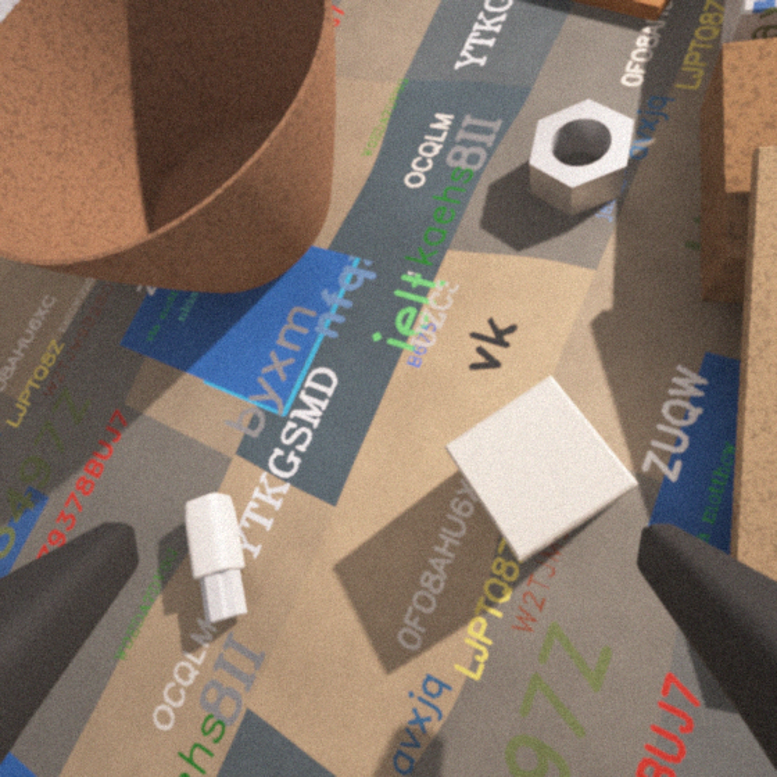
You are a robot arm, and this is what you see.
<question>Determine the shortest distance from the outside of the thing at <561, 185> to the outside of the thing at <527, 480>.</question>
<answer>74 mm</answer>
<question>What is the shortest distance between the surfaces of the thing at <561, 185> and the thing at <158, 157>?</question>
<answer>70 mm</answer>
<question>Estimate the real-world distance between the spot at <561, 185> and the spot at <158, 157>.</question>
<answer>181 mm</answer>
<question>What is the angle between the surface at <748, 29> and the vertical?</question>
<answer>0 deg</answer>
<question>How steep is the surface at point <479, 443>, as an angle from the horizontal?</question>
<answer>0 deg</answer>
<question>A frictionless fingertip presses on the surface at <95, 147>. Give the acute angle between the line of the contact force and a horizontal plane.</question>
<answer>23 deg</answer>
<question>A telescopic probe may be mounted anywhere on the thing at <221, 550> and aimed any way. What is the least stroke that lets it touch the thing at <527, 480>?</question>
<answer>84 mm</answer>
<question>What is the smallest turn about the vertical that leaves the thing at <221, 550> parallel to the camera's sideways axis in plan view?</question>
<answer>73 deg</answer>
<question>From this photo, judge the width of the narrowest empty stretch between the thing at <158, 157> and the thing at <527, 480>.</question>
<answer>90 mm</answer>
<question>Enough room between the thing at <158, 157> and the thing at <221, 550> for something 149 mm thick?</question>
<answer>No</answer>
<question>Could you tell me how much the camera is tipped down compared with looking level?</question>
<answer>66 deg</answer>
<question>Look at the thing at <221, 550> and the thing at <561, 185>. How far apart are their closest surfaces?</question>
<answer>162 mm</answer>
